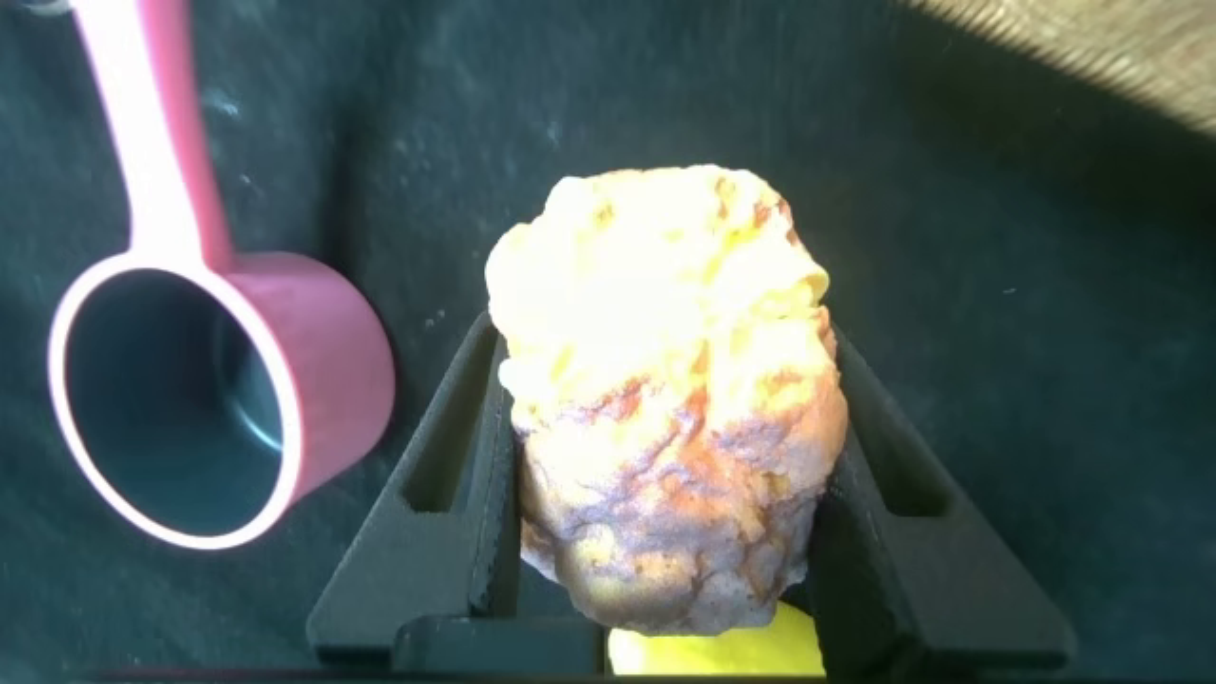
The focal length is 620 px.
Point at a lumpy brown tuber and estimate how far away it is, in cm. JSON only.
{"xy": [665, 390], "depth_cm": 9.3}
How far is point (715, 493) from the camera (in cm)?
9.4
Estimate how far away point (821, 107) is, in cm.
15.8
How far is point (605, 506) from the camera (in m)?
0.10
